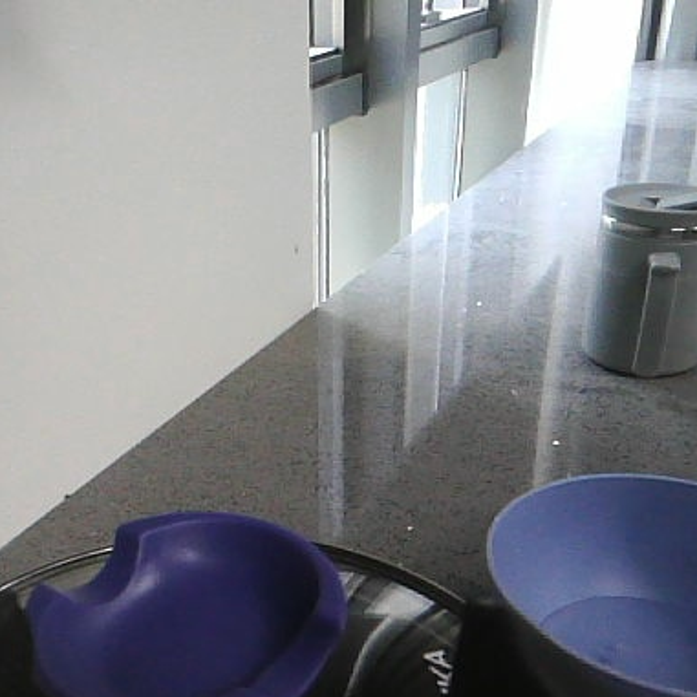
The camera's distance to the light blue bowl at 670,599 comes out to 434 millimetres.
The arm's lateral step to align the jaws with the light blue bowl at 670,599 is 206 millimetres to the right.
